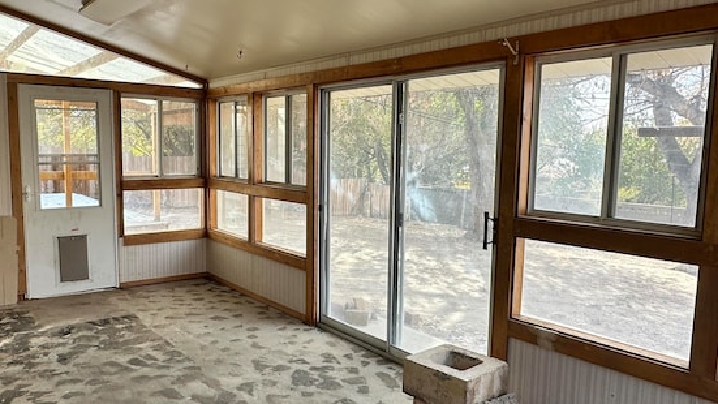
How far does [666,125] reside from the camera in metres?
2.55

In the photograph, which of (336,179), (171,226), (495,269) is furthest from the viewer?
(171,226)

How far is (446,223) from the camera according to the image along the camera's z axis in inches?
141

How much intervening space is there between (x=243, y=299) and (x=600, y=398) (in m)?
3.64

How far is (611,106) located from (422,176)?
133 cm

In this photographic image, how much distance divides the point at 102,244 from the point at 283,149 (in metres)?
2.32

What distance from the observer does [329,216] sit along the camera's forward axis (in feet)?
15.1

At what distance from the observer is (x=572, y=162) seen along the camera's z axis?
9.57 ft

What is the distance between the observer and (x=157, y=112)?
5.95m

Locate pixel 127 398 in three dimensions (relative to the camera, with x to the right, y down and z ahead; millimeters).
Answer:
(-1435, 1213, 3254)

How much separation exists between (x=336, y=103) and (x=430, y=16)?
57.7 inches

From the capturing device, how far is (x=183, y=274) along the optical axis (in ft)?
20.4

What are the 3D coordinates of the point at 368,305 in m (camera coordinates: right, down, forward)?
(0.07, 0.83, 4.30)

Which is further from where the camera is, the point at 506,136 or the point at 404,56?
the point at 404,56

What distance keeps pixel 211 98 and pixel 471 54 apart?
12.3 feet

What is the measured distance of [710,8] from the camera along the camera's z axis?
2283mm

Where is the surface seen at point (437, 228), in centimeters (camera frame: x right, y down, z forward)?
(53, 18, 364)

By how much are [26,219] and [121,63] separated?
187 cm

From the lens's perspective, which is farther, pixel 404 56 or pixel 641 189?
pixel 404 56

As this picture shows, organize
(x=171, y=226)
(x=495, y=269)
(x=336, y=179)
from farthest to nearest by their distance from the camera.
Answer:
(x=171, y=226)
(x=336, y=179)
(x=495, y=269)

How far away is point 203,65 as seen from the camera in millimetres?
5577

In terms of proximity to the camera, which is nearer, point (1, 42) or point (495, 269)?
point (495, 269)

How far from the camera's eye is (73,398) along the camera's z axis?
3.23 metres
